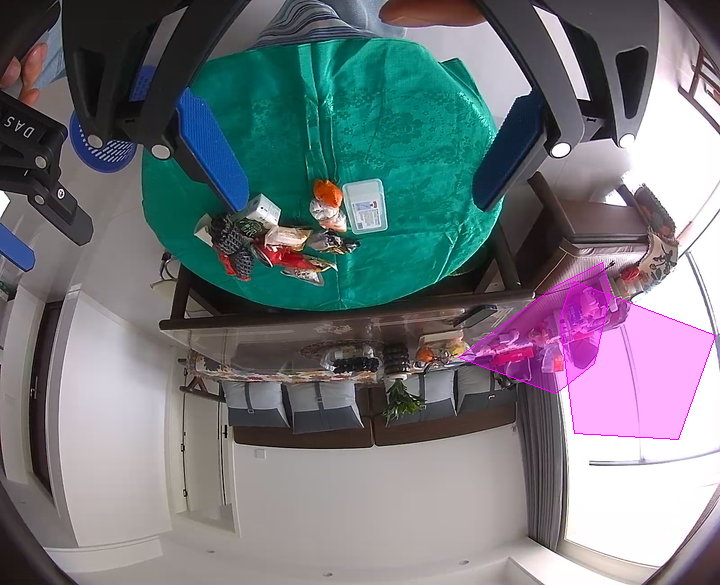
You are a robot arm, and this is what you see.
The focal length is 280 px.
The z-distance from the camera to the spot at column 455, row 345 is 37 inches.
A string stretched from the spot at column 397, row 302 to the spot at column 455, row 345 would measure 13 inches.
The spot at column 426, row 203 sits 18 inches from the camera.
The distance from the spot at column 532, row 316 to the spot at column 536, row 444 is 62 inches.
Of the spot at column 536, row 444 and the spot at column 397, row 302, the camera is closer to the spot at column 397, row 302.
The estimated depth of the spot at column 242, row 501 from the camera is 73 inches.
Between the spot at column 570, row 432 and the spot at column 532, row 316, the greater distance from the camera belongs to the spot at column 570, row 432.
